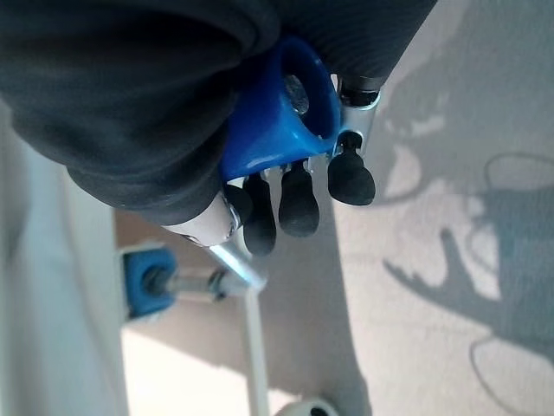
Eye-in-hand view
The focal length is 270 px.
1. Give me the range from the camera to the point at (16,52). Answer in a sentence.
Along the camera's viewing axis, the point at (16,52) is 35mm out.
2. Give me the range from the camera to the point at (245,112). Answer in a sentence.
Along the camera's viewing axis, the point at (245,112) is 78mm out.
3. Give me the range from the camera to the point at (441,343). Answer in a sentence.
Along the camera's viewing axis, the point at (441,343) is 359mm out.
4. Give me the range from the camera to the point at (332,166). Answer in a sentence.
Along the camera's viewing axis, the point at (332,166) is 117mm out.
